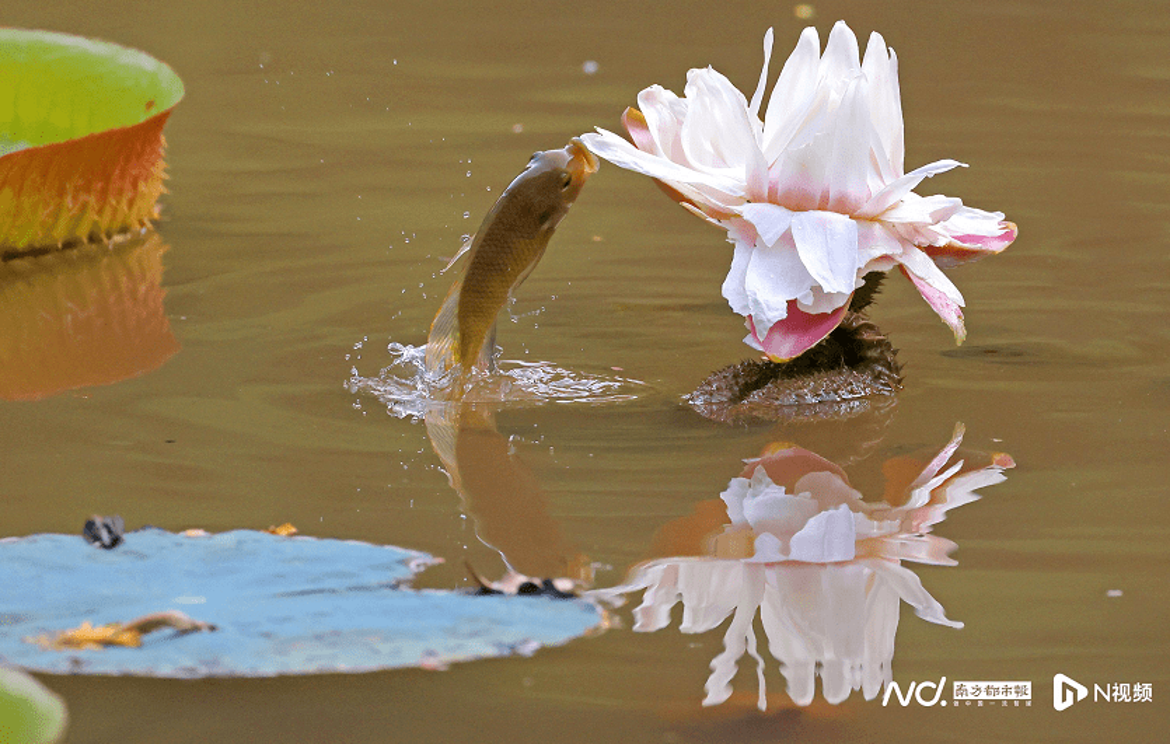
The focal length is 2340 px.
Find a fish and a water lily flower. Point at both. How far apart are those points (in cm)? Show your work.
Fish: at (505, 258), depth ≈ 151.6 cm
Water lily flower: at (804, 185), depth ≈ 140.8 cm
Gap in the image plane ≈ 18.8 cm
Depth gap = 151.6 - 140.8 = 10.8 cm
Distance = √(gap in the image plane² + depth gap²) = √(18.8² + 10.8²) = 21.7 cm
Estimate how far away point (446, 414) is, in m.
1.49
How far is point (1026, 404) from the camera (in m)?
1.50
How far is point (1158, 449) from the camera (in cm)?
142.0
